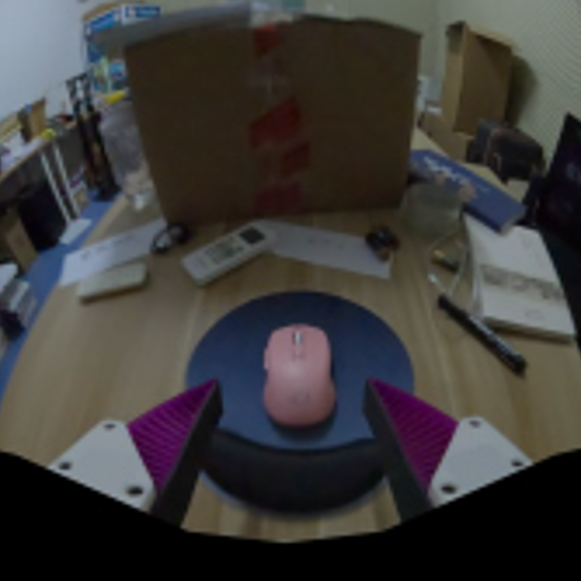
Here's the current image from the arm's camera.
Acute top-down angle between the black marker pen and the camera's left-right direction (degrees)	54
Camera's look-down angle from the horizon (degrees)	47
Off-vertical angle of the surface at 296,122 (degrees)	1
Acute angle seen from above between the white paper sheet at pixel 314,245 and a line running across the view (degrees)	20
